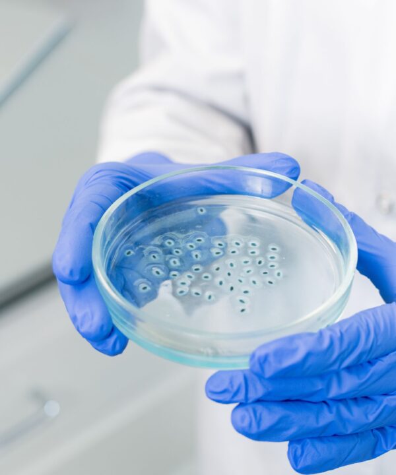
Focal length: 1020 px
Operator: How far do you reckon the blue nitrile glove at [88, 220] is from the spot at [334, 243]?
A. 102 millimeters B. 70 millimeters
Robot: A
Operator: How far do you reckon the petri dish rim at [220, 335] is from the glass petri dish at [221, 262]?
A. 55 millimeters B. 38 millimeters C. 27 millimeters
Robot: A
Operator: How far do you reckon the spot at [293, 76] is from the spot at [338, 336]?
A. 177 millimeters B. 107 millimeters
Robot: A
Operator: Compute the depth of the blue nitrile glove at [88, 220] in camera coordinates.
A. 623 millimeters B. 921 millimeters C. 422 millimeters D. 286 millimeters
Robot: C
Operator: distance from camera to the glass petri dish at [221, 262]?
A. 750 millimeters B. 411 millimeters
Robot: B
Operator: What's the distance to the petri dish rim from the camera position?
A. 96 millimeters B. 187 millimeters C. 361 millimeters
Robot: C
